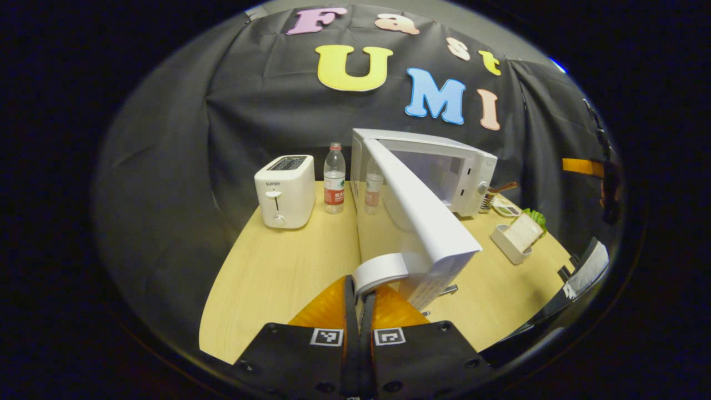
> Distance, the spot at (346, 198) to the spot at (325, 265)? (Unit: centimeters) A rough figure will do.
Roughly 35 centimeters
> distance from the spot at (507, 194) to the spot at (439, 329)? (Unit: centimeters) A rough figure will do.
Roughly 132 centimeters
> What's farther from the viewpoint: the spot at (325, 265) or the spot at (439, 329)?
The spot at (325, 265)
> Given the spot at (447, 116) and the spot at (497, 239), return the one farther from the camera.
The spot at (447, 116)
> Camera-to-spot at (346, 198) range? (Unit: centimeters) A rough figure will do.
Roughly 66 centimeters
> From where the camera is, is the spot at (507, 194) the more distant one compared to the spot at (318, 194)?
Yes
